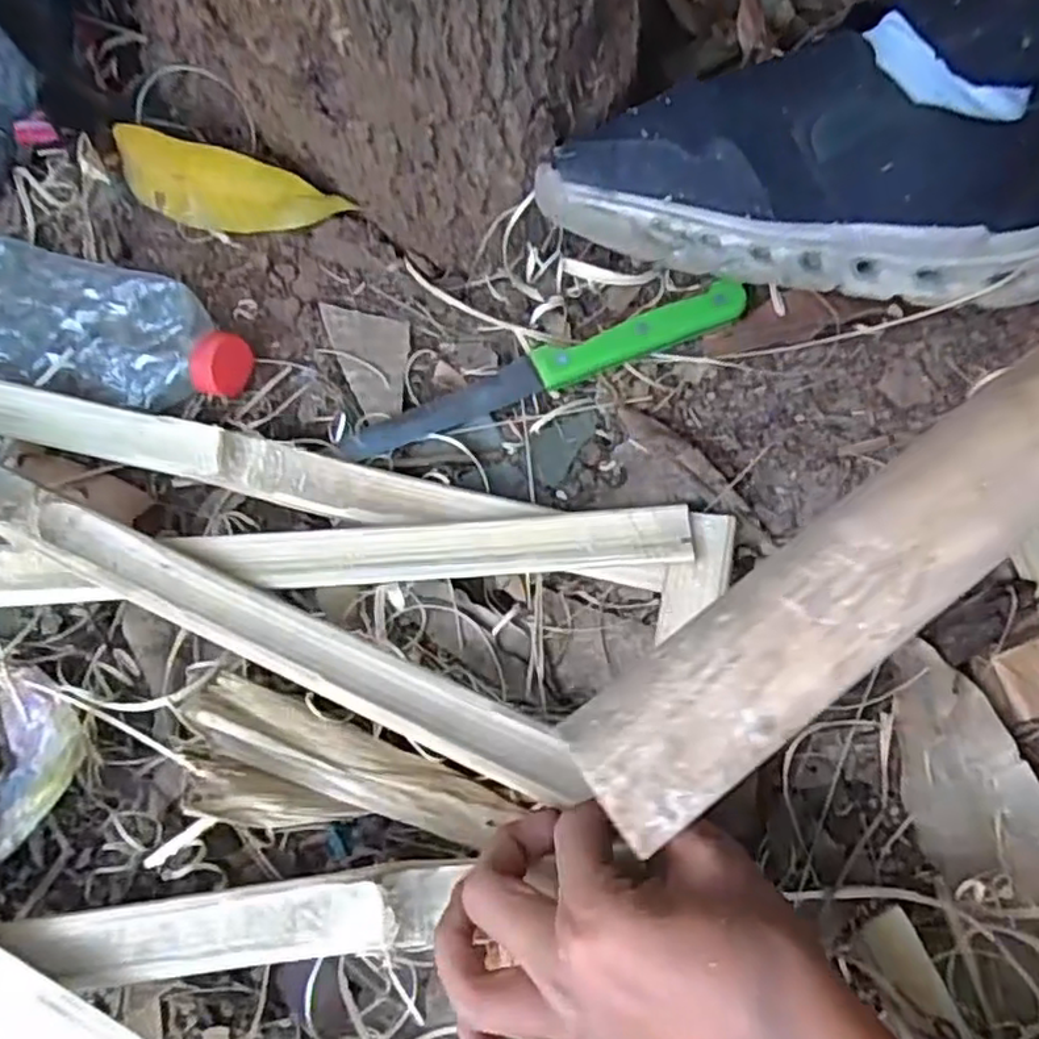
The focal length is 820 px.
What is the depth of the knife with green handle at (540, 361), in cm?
42.1
